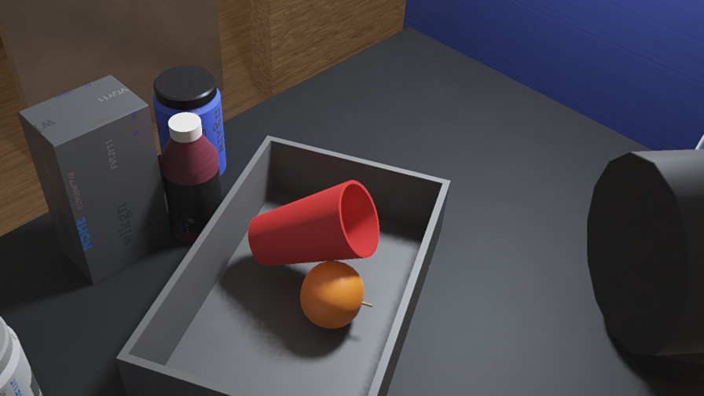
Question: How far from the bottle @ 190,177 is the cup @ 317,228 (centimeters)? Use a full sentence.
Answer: The distance from the cup @ 317,228 to the bottle @ 190,177 is 14.2 cm.

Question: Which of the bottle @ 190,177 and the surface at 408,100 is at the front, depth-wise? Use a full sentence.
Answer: In this photo, of the bottle @ 190,177 and the surface at 408,100, the one closer to the camera is the bottle @ 190,177.

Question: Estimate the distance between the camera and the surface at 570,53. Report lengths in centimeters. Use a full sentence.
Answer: The distance between the camera and the surface at 570,53 comes out to 93.0 cm.

